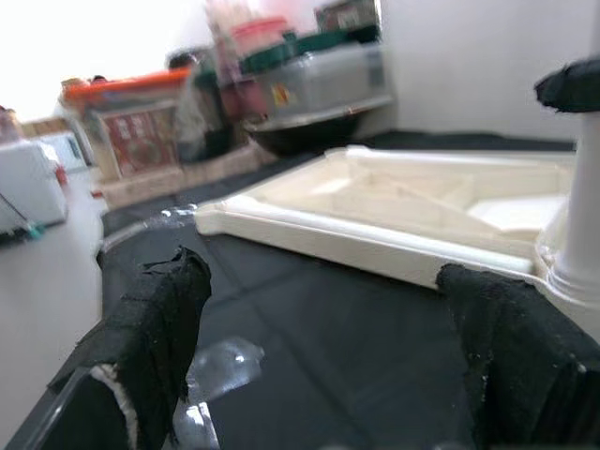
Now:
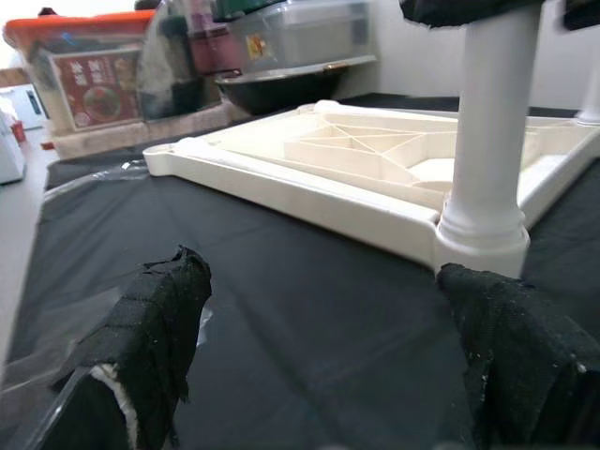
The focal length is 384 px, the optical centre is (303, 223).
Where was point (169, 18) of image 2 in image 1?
[201, 74]
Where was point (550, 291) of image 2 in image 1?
hidden
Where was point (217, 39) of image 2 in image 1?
[244, 89]
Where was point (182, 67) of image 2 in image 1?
[213, 115]
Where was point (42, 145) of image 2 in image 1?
[91, 194]
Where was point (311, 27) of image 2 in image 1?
[331, 76]
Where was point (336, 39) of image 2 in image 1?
[354, 84]
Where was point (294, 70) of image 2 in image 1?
[317, 115]
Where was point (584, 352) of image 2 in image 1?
on the gripper
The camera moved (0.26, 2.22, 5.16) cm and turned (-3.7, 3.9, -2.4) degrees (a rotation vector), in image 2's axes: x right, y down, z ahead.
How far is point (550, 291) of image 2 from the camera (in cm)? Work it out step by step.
Match in image 1: hidden, so can't triangulate
Depth by eye ≈ 23.3 cm
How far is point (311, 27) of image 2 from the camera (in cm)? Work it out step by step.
Match in image 1: (331, 76)
Lens distortion: small
Without the rotation = (331, 76) rotated by (3.7, -3.9, 2.4) degrees = (312, 48)
Disparity in y = 48 - 27 = 21 px
Pixels from centre = 48 - 223 = -175 px
Depth = (focal length · move down - pixels from centre · move ahead) / disparity = (384 · 2.22 - (-175) · 5.16) / 21 = (852.48 - (-903)) / 21 = 1755.48 / 21 = 83.6 cm
